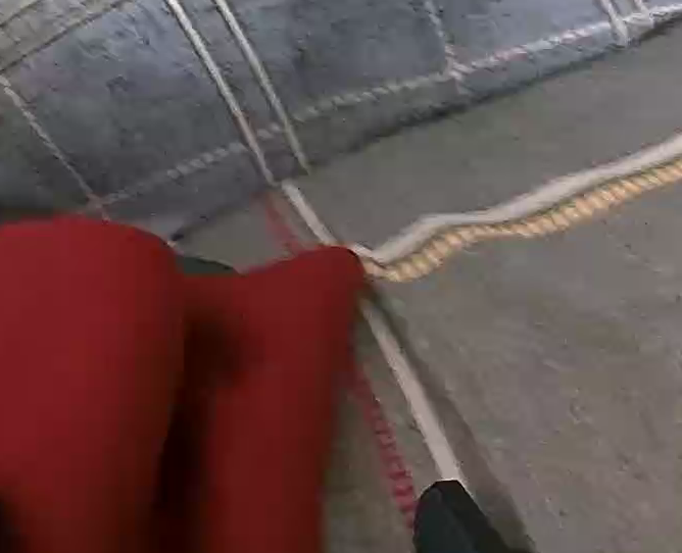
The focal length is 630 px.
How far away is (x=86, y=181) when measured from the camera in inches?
9.03

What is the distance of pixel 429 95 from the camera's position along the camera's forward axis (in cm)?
22.5

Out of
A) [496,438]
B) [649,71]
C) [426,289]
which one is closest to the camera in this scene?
[496,438]

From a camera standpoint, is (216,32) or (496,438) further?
(216,32)

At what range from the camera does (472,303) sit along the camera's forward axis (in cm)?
15.4

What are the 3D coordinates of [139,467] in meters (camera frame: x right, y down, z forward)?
(-0.038, 0.037, 0.113)

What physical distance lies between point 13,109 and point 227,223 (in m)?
0.09

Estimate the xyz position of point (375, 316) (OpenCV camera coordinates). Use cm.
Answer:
(0.9, 1.0, 16.4)

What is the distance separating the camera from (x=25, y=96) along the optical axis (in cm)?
20.7

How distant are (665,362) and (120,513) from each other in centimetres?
11.5

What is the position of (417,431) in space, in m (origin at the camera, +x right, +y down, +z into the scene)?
(0.018, 0.034, 0.136)

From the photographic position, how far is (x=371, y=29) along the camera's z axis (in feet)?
0.69

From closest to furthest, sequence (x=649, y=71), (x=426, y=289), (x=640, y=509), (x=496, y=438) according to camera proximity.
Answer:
1. (x=640, y=509)
2. (x=496, y=438)
3. (x=426, y=289)
4. (x=649, y=71)

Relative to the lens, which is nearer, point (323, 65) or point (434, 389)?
point (434, 389)

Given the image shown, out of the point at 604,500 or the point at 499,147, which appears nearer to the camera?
the point at 604,500

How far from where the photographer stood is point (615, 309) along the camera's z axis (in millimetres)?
136

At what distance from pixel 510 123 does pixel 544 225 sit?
56mm

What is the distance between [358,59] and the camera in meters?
0.22

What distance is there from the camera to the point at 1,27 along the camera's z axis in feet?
0.63

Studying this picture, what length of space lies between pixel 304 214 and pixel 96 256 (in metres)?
0.09

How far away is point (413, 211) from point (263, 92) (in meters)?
0.07

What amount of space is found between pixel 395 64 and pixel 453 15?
0.094 ft

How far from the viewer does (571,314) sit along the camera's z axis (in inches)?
5.52
